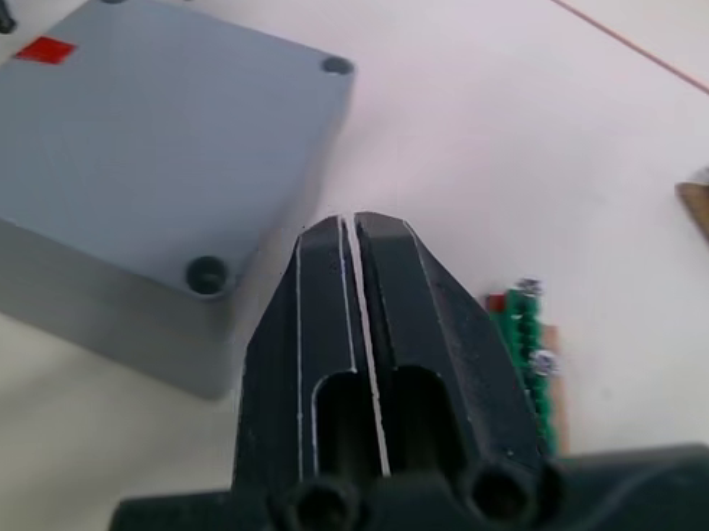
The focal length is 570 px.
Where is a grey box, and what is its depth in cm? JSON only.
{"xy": [120, 183], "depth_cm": 10.3}
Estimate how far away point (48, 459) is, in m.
0.109
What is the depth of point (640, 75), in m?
0.251
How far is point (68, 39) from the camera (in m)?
0.131
